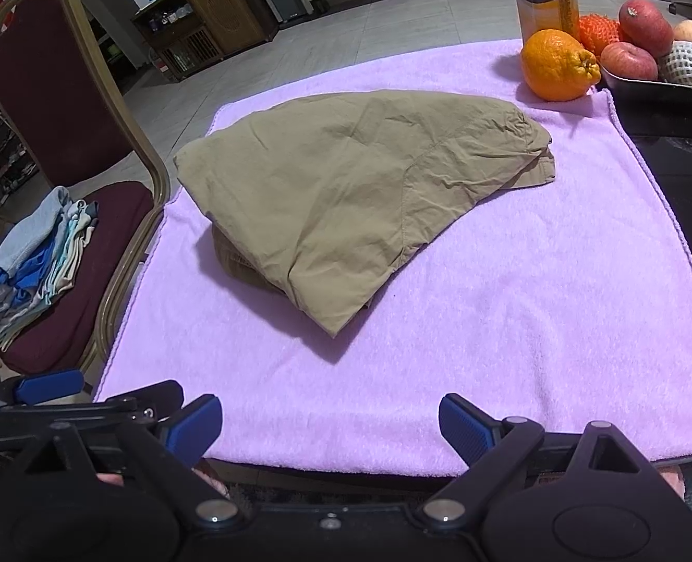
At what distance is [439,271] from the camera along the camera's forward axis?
34.3 centimetres

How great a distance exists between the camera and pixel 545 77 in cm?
36.9

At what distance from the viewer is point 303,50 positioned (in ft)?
5.608

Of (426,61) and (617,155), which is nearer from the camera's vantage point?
(617,155)

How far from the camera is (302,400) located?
321 mm

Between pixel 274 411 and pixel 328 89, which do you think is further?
pixel 328 89

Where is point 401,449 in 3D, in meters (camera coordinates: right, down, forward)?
(0.042, 0.124, 0.267)

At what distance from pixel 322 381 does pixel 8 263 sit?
49.1cm

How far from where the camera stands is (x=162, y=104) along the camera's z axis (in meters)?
2.133

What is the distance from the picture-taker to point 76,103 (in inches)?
20.25

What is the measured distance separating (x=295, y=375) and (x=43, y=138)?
0.739 meters

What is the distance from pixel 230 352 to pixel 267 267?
0.114 m

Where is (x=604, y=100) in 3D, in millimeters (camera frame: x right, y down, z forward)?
(316, -226, 358)

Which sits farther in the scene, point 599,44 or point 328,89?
point 328,89

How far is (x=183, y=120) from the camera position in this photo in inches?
69.70

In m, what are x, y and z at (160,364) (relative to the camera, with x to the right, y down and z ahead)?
(-0.213, 0.094, 0.403)

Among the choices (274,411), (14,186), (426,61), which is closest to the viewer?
(274,411)

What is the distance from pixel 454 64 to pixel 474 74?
0.168 ft

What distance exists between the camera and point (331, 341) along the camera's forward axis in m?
0.344

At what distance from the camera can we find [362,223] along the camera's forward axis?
0.339 meters

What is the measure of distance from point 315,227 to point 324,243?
1.7 centimetres

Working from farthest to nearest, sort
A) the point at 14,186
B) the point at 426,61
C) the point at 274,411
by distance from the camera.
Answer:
1. the point at 14,186
2. the point at 426,61
3. the point at 274,411

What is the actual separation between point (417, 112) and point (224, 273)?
0.280 m
